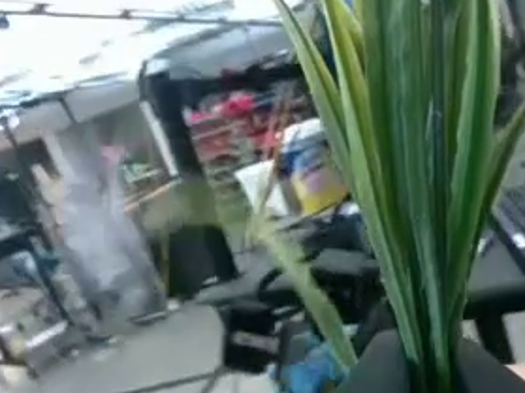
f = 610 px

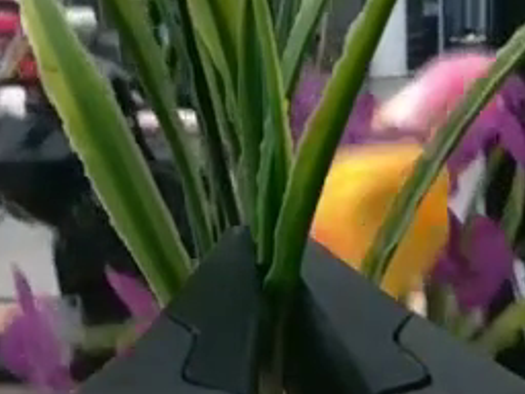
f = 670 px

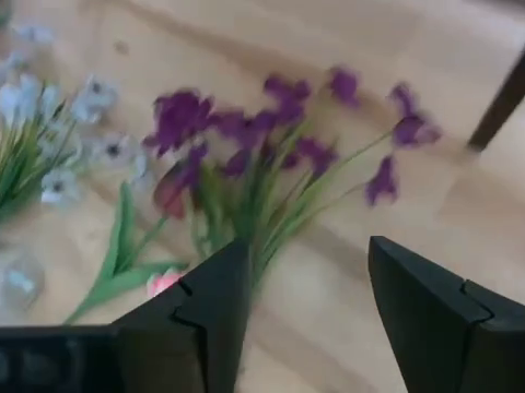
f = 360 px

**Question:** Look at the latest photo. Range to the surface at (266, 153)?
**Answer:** 26.5 centimetres

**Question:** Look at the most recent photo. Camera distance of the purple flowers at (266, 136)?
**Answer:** 26.5 centimetres

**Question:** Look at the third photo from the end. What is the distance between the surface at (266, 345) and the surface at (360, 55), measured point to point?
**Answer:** 46.8 centimetres

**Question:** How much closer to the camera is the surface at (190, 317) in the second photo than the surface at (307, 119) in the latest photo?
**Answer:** 20.2 centimetres

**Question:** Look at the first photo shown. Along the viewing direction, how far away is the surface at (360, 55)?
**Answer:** 9.7 centimetres

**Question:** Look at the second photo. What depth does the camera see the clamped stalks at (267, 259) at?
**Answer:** 9.5 centimetres

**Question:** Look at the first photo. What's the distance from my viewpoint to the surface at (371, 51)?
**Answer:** 9.5 centimetres

